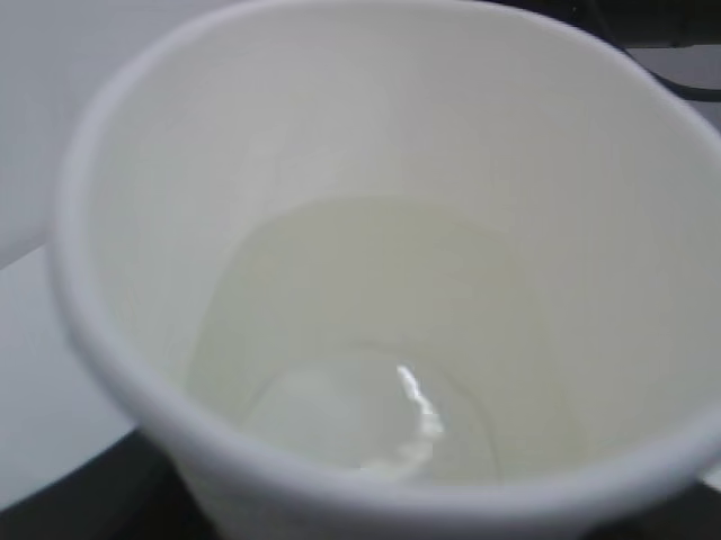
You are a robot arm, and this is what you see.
the surface at x=248, y=63 to the surface at x=24, y=471 dist - 296 mm.
nearer item, the surface at x=10, y=74 vs the surface at x=117, y=416 - The surface at x=117, y=416.
camera-to-surface at x=284, y=44 distance - 101 mm.
range to the surface at x=92, y=415 - 330 mm.
farther one between the surface at x=24, y=471 and the surface at x=248, y=63 - The surface at x=24, y=471.
the surface at x=185, y=506 depth (from camera) - 79 mm.
